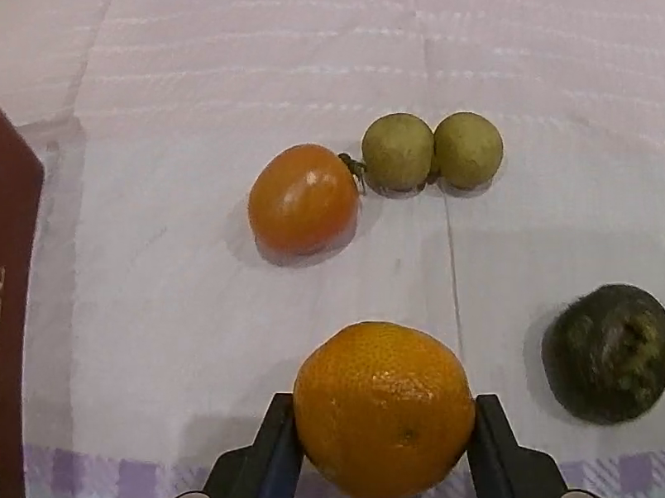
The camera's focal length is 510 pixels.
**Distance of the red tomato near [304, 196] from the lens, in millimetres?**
140 mm

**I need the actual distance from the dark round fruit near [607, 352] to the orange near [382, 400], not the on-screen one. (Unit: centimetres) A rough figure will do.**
7 cm

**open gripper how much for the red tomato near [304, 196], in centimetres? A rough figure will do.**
3 cm

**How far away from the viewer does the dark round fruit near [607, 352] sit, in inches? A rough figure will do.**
5 in

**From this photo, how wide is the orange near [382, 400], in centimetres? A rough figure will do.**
4 cm

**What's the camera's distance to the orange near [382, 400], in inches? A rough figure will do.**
4 in

